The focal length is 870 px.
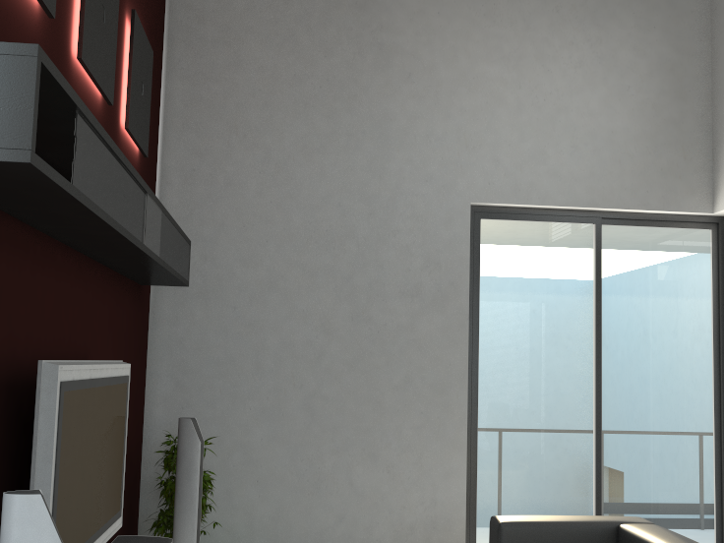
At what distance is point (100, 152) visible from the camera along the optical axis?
2.97 m

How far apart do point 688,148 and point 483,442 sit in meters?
2.69

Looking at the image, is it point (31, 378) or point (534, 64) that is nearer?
point (31, 378)

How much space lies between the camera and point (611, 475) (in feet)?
20.9

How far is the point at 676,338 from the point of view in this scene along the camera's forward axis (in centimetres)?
651

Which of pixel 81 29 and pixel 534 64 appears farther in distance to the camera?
pixel 534 64

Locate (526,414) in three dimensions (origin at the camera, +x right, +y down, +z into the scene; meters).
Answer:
(1.20, 1.04, 6.33)

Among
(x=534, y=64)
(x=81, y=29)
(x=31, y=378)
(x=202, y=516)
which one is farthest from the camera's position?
(x=534, y=64)

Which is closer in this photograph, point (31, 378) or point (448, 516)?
point (31, 378)

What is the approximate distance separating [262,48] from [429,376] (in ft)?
8.69

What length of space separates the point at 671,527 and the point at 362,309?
2.78 m

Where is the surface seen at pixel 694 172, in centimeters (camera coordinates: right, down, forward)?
(250, -74, 652)

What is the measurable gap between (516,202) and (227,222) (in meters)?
2.10

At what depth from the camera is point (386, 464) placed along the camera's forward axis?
6.10 m

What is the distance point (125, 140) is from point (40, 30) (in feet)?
5.68

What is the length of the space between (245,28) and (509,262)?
8.43 feet

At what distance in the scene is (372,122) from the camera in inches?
250

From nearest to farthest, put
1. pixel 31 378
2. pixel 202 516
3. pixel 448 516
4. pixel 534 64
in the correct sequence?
pixel 31 378
pixel 202 516
pixel 448 516
pixel 534 64

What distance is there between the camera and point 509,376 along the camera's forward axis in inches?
250

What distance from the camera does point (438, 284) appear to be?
626 centimetres

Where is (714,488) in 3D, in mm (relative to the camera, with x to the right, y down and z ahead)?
(2612, 1606, 6422)

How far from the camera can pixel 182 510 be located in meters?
5.08

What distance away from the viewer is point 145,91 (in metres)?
5.24
